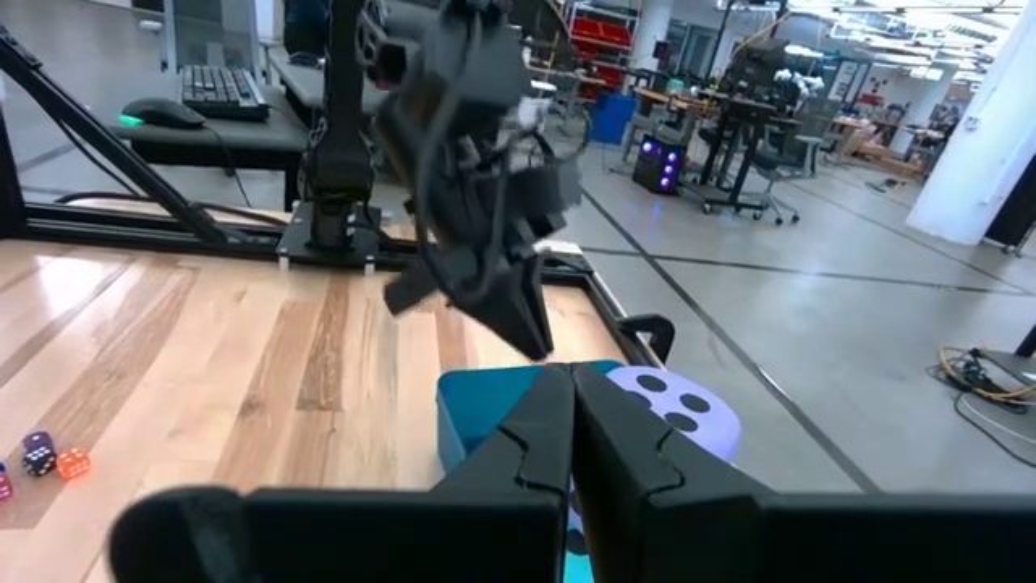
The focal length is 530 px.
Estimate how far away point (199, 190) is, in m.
0.888
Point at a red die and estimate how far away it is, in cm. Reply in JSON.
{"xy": [73, 462], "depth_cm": 35.9}
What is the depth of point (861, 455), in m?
1.969
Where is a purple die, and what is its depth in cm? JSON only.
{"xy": [682, 402], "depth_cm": 29.1}
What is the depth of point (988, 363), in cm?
278.1
